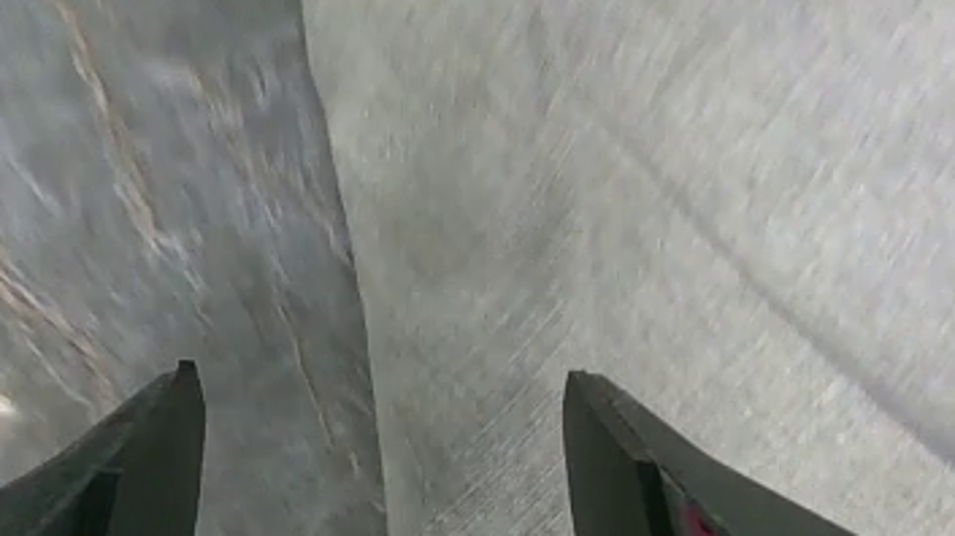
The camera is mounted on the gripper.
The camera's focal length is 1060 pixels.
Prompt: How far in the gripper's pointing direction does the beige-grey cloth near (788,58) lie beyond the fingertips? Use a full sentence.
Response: Looking down the gripper's axis, the fingertips are behind the beige-grey cloth near (788,58) by 10.6 centimeters.

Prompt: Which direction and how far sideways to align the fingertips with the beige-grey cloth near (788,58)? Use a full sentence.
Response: The horizontal offset in the image from the tool tip to the beige-grey cloth near (788,58) is 9.1 centimeters to the right.

